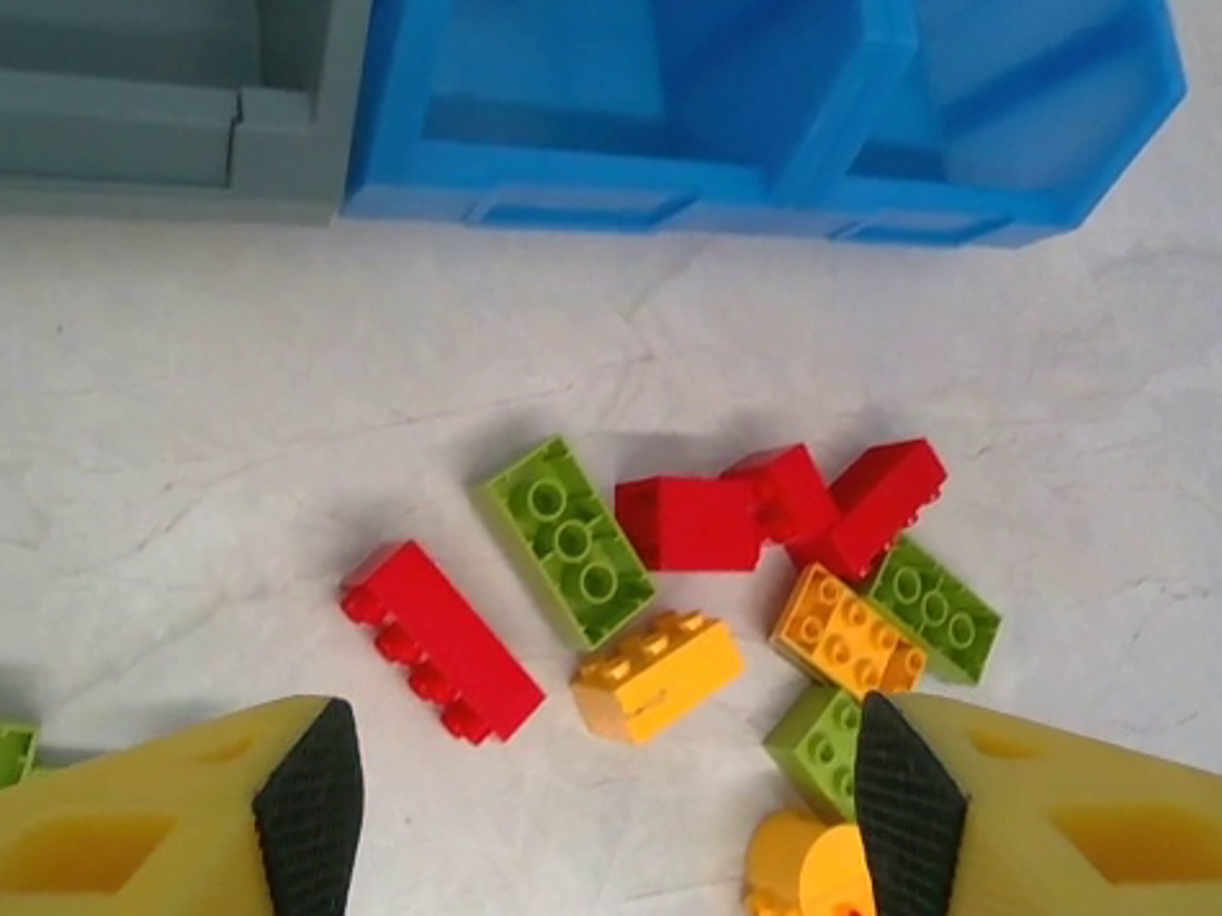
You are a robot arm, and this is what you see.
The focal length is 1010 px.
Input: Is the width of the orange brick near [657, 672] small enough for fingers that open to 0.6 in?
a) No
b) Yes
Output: a) No
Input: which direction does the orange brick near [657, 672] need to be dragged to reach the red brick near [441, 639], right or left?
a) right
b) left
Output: b) left
